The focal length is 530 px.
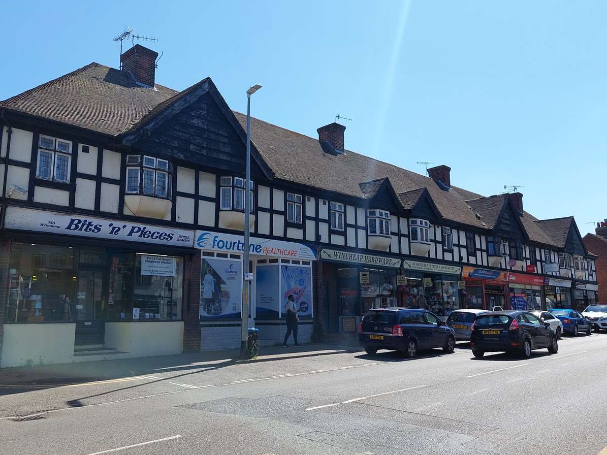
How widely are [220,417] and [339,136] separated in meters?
25.5

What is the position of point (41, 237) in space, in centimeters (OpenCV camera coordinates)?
(-738, 28, 1478)

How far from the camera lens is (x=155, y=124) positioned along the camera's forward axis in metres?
17.5

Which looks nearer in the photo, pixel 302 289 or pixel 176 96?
pixel 176 96

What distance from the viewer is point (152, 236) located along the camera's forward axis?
17451mm

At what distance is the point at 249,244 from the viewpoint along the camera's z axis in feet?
59.8

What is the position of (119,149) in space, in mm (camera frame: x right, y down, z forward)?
(-6013, -2566, 17128)

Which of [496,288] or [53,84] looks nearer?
[53,84]

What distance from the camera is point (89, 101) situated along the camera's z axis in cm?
1790

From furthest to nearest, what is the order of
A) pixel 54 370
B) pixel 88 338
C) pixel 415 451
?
pixel 88 338, pixel 54 370, pixel 415 451

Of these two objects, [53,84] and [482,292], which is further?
[482,292]

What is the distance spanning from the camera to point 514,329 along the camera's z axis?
17298 millimetres

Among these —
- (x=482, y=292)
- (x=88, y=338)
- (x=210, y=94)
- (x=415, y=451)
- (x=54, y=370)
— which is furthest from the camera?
(x=482, y=292)

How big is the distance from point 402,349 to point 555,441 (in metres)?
10.5

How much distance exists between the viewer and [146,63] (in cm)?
2252

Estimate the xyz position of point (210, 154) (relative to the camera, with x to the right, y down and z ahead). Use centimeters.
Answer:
(-342, -268, 1936)

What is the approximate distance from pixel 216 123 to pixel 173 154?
2.54m

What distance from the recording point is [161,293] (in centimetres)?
1791

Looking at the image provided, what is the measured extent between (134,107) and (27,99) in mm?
4281

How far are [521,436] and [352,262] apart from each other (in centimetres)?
1826

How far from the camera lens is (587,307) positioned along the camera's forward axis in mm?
35719

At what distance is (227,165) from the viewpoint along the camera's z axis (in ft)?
65.3

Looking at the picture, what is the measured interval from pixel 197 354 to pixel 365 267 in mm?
10932
